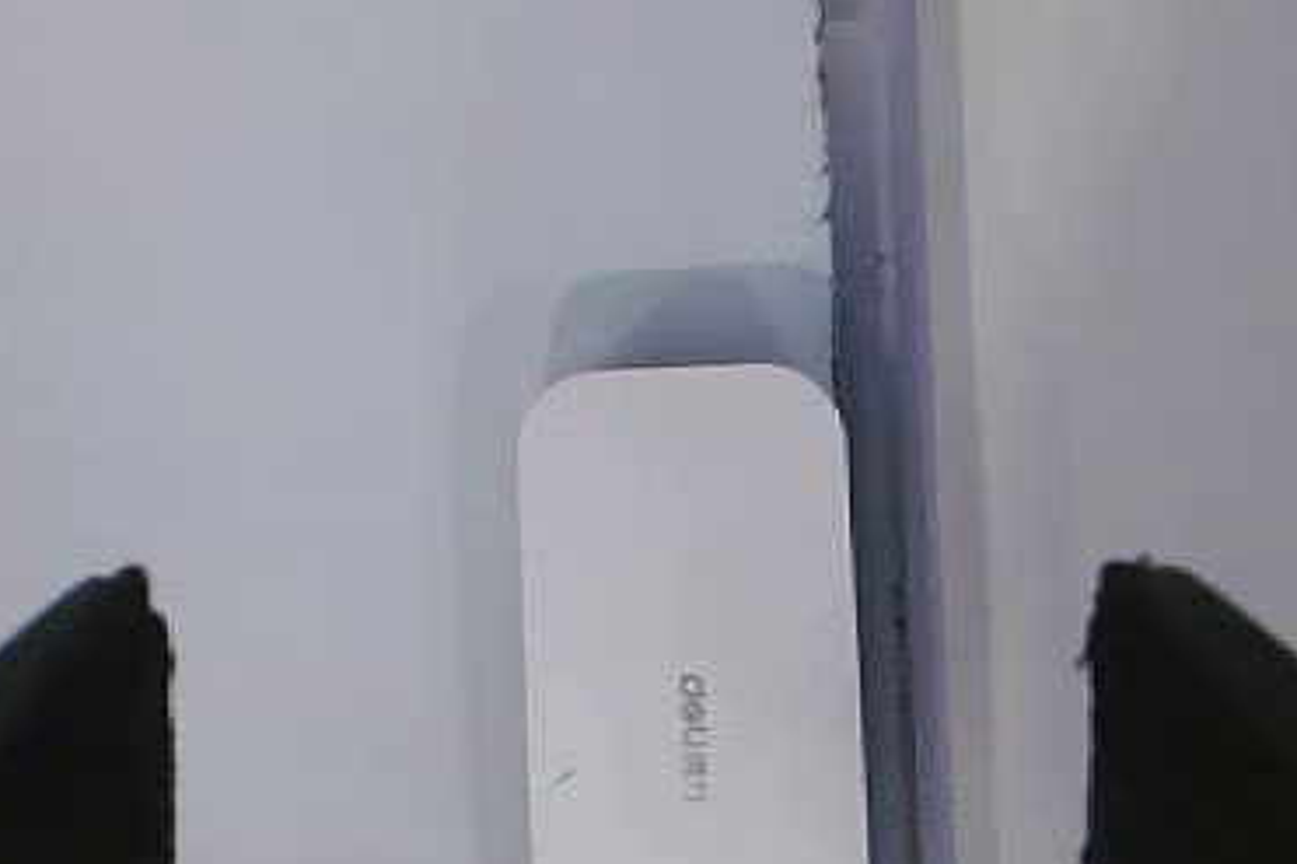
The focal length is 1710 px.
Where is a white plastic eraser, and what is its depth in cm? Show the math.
Position in the image: (690, 599)
Edges: (530, 737), (858, 723)
Span in pixels = sqrt((858 - 530)**2 + (737 - 723)**2) = 328 px
Actual span ~ 6.4 cm
Distance = focal length * actual span / span in pixels = 1710 * 6.4 / 328 = 33.4 cm
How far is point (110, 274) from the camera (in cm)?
35.7
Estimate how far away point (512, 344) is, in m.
0.352
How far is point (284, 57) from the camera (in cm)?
35.8
